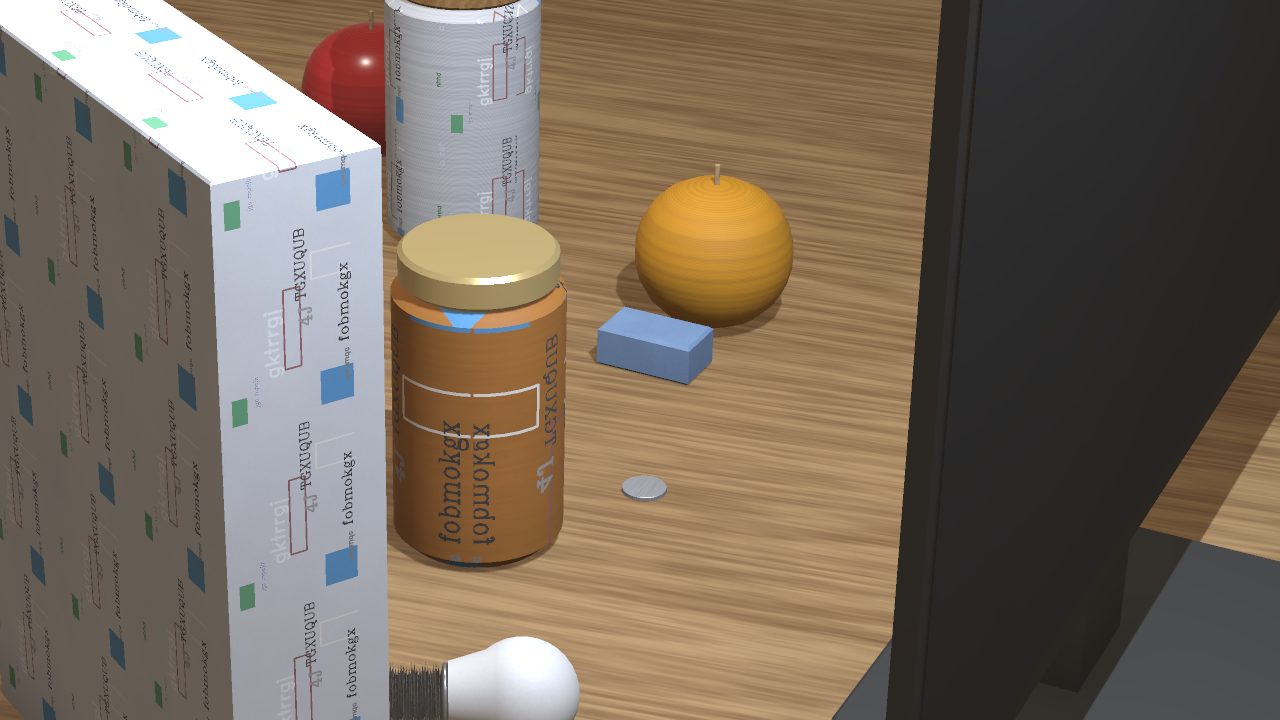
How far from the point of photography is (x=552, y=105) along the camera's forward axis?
168.0 cm

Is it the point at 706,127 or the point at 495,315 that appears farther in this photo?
the point at 706,127

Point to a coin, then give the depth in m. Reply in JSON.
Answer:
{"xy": [644, 488], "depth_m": 1.281}

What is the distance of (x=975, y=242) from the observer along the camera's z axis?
2.712ft

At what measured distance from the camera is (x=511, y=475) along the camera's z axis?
1.20m

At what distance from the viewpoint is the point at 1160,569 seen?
1.22m

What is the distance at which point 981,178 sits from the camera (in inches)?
32.20

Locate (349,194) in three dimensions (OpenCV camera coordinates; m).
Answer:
(-0.088, -0.050, 0.881)

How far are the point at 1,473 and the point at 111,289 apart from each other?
160mm

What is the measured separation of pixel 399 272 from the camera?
118.1 centimetres

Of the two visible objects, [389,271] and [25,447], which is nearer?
[25,447]

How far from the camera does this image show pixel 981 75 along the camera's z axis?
0.80m

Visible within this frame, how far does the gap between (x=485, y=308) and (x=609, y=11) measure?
68.7cm

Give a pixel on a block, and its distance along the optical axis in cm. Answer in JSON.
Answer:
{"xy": [655, 345], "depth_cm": 137.1}

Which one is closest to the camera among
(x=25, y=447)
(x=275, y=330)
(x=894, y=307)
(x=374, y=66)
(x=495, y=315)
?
(x=275, y=330)

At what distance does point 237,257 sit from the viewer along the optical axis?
0.87 m

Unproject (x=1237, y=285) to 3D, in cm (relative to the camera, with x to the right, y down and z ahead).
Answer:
(24.4, -3.0, 119.3)

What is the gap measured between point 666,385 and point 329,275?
498mm

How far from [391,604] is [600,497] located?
4.92 inches
